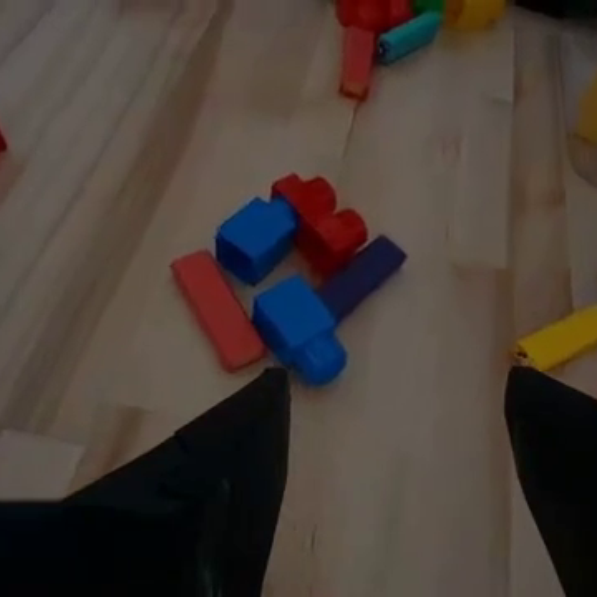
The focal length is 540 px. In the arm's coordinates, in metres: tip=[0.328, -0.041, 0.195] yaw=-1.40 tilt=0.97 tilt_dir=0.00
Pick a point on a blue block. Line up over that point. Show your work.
Blue block: pixel (292, 315)
Spot straight below the gripper: (288, 557)
Offset right in the image ≈ -0.011 m
Offset up in the image ≈ 0.117 m
Image right, in the arm's axes = (cos(yaw), sin(yaw)) = (cos(-1.40), sin(-1.40)) = (0.170, -0.985)
Image up, in the arm's axes = (-sin(yaw), cos(yaw)) = (0.985, 0.170)
Move = offset right × image right + offset up × image up = -0.011 × (0.170, -0.985) + 0.117 × (0.985, 0.170) = (0.113, 0.031) m
Goal = tip + move = (0.328, -0.041) + (0.113, 0.031) = (0.441, -0.010) m
Length of the move = √(0.113² + 0.031²) = 0.117 m
Lined up before moving (within 0.02 m)? 0.117 ≥ 0.02, so no
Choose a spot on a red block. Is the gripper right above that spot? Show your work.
Red block: pixel (223, 317)
Spot straight below the gripper: (288, 557)
Offset right in the image ≈ -0.049 m
Offset up in the image ≈ 0.121 m
Image right, in the arm's axes = (cos(yaw), sin(yaw)) = (cos(-1.40), sin(-1.40)) = (0.170, -0.985)
Image up, in the arm's axes = (-sin(yaw), cos(yaw)) = (0.985, 0.170)
Move = offset right × image right + offset up × image up = -0.049 × (0.170, -0.985) + 0.121 × (0.985, 0.170) = (0.111, 0.069) m
Goal = tip + move = (0.328, -0.041) + (0.111, 0.069) = (0.439, 0.028) m
Length of the move = √(0.111² + 0.069²) = 0.131 m
Lined up (within 0.02 m)? 0.131 ≥ 0.02, so no
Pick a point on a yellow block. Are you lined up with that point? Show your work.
Yellow block: pixel (561, 340)
Spot straight below the gripper: (288, 557)
Offset right in the image ≈ 0.167 m
Offset up in the image ≈ 0.132 m
Image right, in the arm's axes = (cos(yaw), sin(yaw)) = (cos(-1.40), sin(-1.40)) = (0.170, -0.985)
Image up, in the arm's axes = (-sin(yaw), cos(yaw)) = (0.985, 0.170)
Move = offset right × image right + offset up × image up = 0.167 × (0.170, -0.985) + 0.132 × (0.985, 0.170) = (0.158, -0.142) m
Goal = tip + move = (0.328, -0.041) + (0.158, -0.142) = (0.486, -0.183) m
Length of the move = √(0.158² + (-0.142)²) = 0.212 m
Lined up (within 0.02 m)? 0.212 ≥ 0.02, so no
